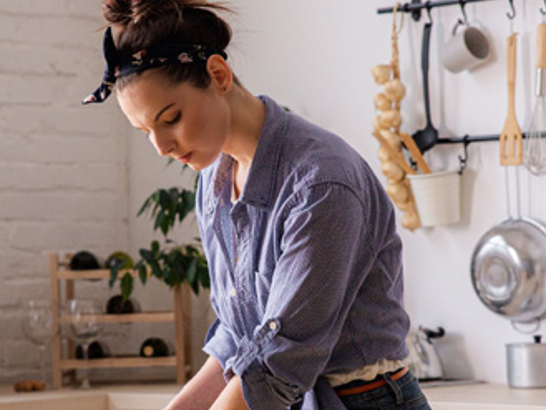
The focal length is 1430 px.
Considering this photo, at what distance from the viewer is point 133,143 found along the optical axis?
486cm

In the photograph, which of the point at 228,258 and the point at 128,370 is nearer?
the point at 228,258

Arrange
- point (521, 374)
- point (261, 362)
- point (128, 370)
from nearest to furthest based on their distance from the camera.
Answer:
point (261, 362) → point (521, 374) → point (128, 370)

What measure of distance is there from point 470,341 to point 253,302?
186 cm

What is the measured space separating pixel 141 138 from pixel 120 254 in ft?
2.13

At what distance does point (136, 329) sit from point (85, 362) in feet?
1.57

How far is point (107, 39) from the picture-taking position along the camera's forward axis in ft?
6.92

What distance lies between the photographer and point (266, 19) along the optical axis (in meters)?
4.52

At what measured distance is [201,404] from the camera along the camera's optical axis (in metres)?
2.29

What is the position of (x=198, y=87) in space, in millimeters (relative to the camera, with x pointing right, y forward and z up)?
(-111, 2122, 174)

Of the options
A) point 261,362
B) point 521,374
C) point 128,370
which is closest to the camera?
point 261,362

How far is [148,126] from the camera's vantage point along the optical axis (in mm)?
2136

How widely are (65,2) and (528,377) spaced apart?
202cm

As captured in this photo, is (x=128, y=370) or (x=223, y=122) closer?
(x=223, y=122)

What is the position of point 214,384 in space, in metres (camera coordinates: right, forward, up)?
(-0.09, 2.32, -0.29)

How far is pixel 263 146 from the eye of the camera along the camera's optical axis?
7.13ft

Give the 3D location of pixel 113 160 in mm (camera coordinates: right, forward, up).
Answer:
(-540, 4830, 152)

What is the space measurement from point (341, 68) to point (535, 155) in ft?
2.39

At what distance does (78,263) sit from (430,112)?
1.15 metres

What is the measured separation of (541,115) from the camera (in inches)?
151

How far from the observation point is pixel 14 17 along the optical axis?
4.57 m

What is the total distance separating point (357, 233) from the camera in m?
2.05

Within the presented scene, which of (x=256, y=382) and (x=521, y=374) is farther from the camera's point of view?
(x=521, y=374)
